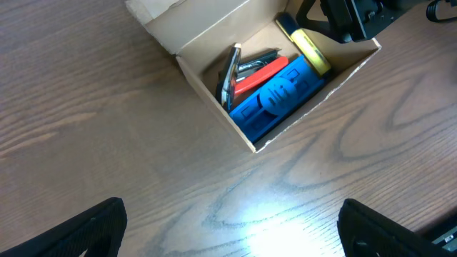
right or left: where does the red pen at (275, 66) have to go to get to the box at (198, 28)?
left
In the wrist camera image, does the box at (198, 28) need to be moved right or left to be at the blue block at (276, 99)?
right
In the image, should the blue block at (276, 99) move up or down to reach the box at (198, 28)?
up
